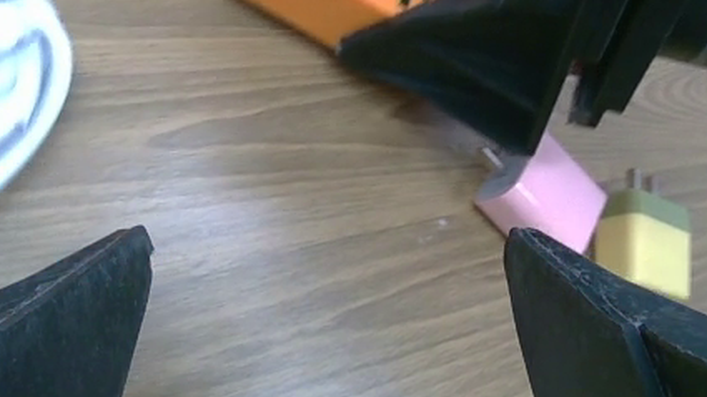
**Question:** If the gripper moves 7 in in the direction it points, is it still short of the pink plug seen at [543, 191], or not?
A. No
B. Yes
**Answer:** A. No

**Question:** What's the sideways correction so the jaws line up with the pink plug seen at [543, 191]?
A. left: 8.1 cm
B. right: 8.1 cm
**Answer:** B. right: 8.1 cm

